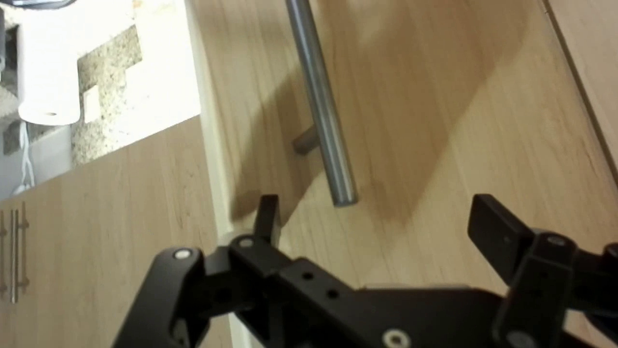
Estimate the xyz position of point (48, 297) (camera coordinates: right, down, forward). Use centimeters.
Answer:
(-54.4, 25.3, 73.3)

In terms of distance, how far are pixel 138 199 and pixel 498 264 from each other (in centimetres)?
64.8

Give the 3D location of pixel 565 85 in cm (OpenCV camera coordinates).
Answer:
(27.7, -9.8, 38.6)

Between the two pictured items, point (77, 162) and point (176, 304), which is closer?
point (176, 304)

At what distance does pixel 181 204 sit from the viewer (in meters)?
0.606

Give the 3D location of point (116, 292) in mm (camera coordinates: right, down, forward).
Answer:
(-357, 215, 647)

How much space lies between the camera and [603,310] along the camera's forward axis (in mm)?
112

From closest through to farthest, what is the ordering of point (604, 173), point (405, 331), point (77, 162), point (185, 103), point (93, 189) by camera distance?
point (405, 331)
point (604, 173)
point (93, 189)
point (185, 103)
point (77, 162)

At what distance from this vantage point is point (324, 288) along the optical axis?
0.287ft

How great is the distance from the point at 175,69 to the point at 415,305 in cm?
106.9

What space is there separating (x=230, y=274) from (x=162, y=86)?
3.461ft

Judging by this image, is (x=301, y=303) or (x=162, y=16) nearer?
(x=301, y=303)

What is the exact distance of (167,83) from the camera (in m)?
1.029

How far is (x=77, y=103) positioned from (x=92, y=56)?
0.709 feet

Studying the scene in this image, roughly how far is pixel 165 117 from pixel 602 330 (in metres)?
1.088

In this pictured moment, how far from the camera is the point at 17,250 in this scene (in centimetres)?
79.5

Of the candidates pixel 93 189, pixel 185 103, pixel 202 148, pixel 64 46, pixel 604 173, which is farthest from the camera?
pixel 64 46

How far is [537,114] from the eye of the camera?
0.388 meters

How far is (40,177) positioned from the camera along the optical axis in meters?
1.315

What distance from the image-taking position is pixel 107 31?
119.7 cm

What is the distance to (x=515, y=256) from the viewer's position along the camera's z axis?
0.419 ft

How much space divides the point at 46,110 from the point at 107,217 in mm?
639

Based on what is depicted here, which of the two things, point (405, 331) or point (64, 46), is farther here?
point (64, 46)
